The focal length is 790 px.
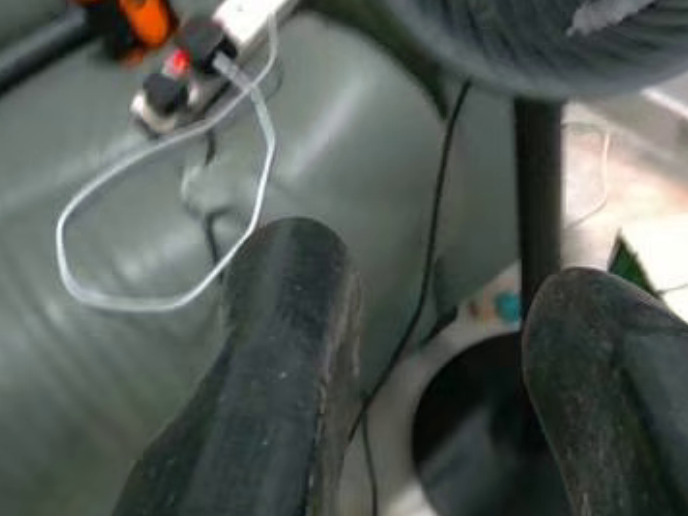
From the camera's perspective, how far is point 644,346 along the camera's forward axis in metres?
0.07

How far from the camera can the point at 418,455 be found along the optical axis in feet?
2.88

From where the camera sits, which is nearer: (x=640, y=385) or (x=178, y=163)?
(x=640, y=385)

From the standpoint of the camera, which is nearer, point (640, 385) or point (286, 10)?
point (640, 385)

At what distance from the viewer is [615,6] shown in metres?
0.36

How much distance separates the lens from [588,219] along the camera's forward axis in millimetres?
1082

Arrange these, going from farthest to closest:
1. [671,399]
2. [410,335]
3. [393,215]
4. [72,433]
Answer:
[410,335], [393,215], [72,433], [671,399]

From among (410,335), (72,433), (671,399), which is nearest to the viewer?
(671,399)

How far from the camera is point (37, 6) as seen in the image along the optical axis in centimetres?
88.0

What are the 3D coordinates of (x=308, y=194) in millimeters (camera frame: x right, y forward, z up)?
(-27, 615, 49)

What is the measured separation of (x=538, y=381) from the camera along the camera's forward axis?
9.9 centimetres

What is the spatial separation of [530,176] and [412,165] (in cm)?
10.2

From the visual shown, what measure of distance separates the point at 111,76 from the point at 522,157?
42.2cm

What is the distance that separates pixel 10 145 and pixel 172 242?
0.24 m

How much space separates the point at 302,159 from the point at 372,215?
72mm

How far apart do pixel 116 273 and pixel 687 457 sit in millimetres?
553

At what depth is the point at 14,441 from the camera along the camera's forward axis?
55.7 cm

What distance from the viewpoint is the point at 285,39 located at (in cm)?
71.4

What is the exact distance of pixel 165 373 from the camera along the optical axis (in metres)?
0.59

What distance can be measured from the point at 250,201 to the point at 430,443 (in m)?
0.41

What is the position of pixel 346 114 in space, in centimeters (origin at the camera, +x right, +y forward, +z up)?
(0.3, 63.2, 11.5)

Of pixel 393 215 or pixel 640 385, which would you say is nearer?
pixel 640 385

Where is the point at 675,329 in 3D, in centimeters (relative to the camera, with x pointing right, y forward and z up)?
(3.1, 7.2, -0.7)
